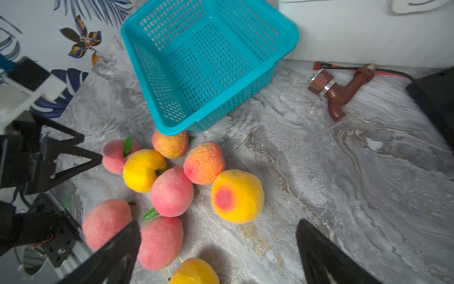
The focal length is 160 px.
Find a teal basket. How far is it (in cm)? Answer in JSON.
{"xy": [207, 49], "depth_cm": 42.1}
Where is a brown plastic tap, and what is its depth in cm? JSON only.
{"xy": [324, 86], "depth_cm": 27.2}
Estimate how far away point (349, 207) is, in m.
0.239
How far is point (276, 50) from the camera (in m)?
0.285
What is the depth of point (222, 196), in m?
0.227
